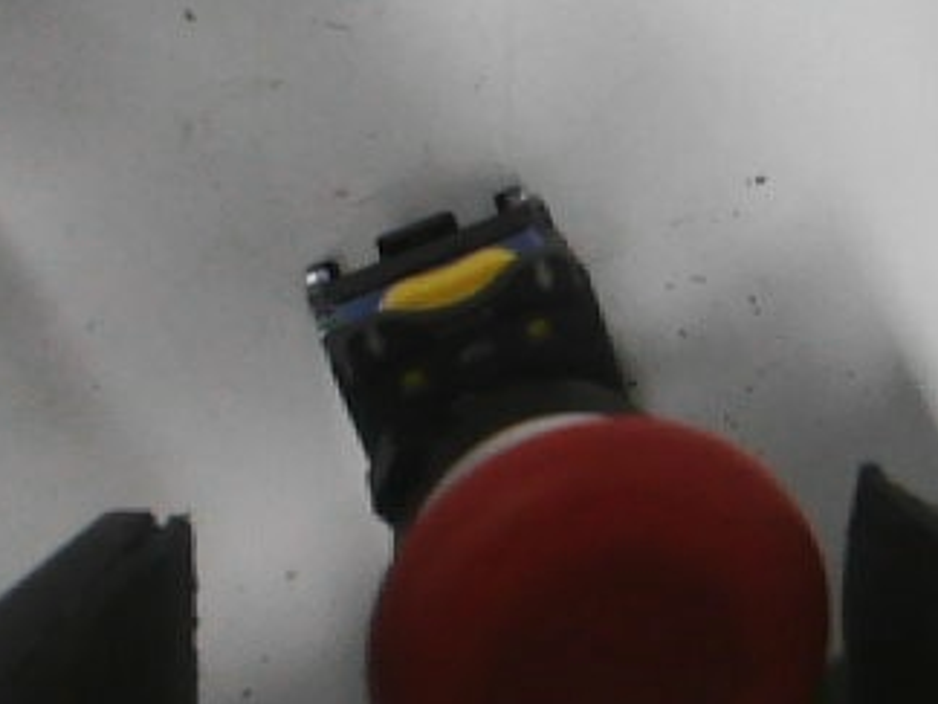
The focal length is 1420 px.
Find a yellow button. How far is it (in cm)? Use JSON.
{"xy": [453, 282], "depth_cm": 14.5}
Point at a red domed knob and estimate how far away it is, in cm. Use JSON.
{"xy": [600, 621], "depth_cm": 11.3}
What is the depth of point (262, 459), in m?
0.184
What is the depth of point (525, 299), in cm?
14.3
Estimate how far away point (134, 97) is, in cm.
16.8
